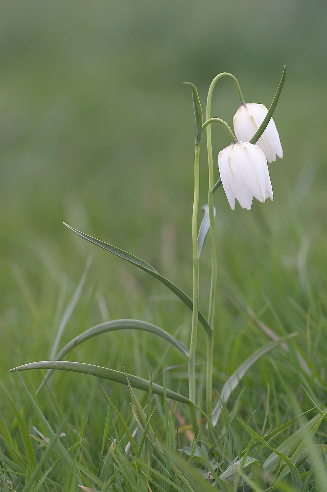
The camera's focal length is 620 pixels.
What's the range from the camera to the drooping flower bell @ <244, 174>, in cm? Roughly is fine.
The depth is 33 centimeters.
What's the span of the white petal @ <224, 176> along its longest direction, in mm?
I'd put the white petal @ <224, 176> at 33 millimeters.
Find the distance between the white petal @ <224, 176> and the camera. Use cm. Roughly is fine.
Roughly 34 centimeters.
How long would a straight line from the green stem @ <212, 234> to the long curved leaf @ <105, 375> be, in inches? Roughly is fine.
Approximately 4 inches.
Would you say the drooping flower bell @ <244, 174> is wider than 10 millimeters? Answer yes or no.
Yes
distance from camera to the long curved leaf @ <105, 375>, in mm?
Approximately 353 millimeters.
